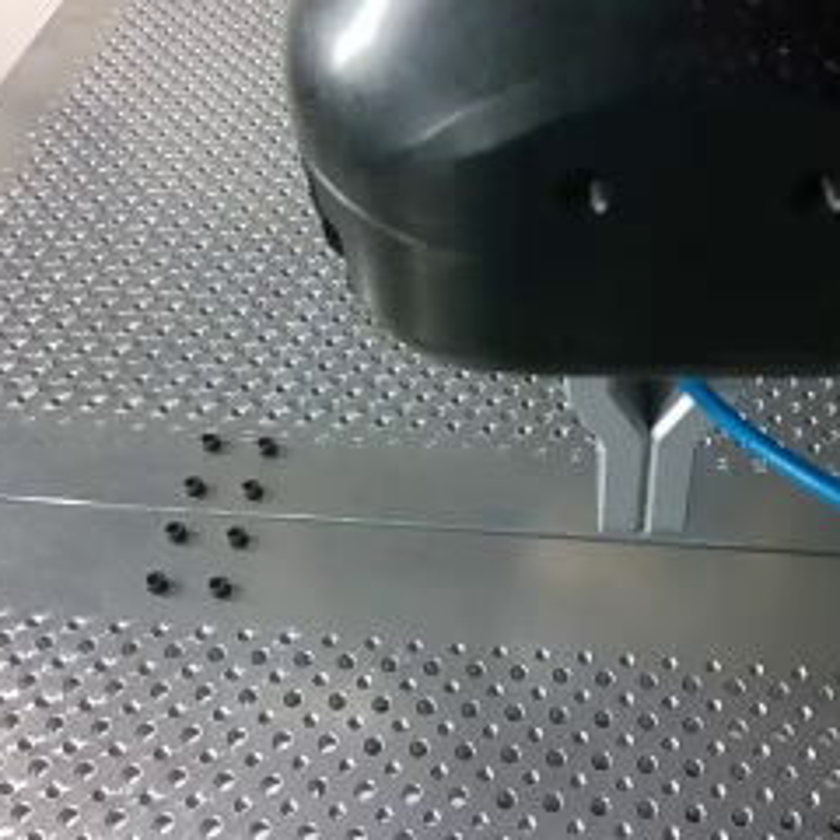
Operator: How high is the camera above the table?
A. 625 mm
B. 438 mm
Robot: B. 438 mm
